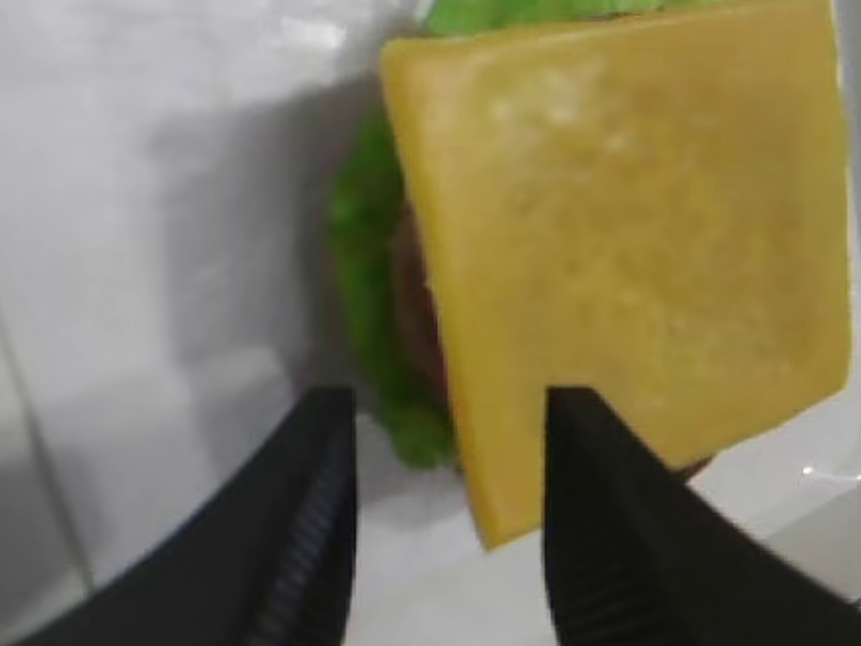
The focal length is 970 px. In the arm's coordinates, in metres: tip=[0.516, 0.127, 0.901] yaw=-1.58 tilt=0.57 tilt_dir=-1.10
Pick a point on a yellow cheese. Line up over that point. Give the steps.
Yellow cheese: at (627, 183)
Spot straight below the gripper: (254, 338)
Offset right in the image ≈ 0.051 m
Offset up in the image ≈ 0.030 m
Image right, in the arm's axes = (cos(yaw), sin(yaw)) = (cos(-1.58), sin(-1.58)) = (-0.009, -1.000)
Image up, in the arm's axes = (-sin(yaw), cos(yaw)) = (1.000, -0.009)
Move = offset right · image right + offset up · image up = 0.051 · (-0.009, -1.000) + 0.030 · (1.000, -0.009) = (0.030, -0.051) m
New position = tip + move = (0.516, 0.127) + (0.030, -0.051) = (0.546, 0.076) m
Length of the move = √(0.030² + (-0.051)²) = 0.059 m
Lined up to begin with (within 0.02 m)? 0.059 ≥ 0.02, so no
